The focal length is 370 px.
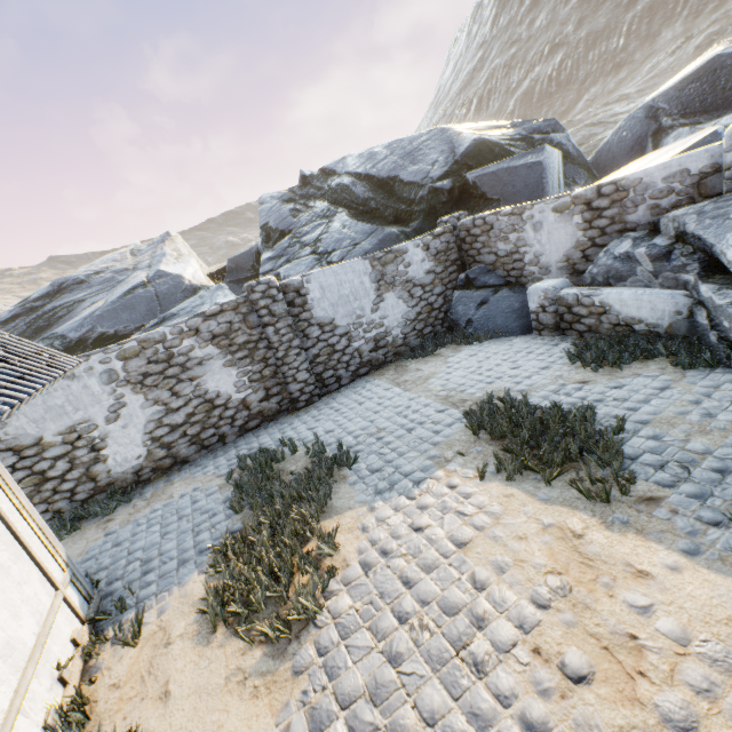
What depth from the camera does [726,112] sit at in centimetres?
1163

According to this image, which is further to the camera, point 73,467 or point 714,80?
point 714,80

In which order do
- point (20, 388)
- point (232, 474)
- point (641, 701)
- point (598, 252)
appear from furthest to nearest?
point (598, 252)
point (232, 474)
point (20, 388)
point (641, 701)

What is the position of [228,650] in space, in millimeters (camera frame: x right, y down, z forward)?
(-1386, 2858, 3680)

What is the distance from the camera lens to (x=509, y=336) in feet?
30.7

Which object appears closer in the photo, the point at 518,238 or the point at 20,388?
the point at 20,388

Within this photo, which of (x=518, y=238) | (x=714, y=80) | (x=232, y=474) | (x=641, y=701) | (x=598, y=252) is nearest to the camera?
(x=641, y=701)

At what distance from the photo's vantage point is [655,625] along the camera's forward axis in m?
2.79

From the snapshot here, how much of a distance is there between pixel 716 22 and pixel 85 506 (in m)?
72.1

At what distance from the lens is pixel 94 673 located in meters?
3.91

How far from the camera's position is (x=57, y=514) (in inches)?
285

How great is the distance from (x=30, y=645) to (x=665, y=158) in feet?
48.1

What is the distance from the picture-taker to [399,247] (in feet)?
32.4

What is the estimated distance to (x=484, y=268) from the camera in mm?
10281

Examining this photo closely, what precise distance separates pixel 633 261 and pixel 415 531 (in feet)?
21.1

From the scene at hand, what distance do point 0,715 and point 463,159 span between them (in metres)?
15.9

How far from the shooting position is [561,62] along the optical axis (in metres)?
62.8

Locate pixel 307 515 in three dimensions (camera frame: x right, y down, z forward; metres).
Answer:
(-0.82, 2.07, 5.08)

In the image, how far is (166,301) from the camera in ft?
51.4

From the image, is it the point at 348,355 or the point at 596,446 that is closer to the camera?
the point at 596,446

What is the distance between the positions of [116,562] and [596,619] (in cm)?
636

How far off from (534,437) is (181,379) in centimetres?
698

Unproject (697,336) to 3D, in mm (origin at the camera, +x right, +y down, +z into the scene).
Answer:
(5513, -486, 6094)
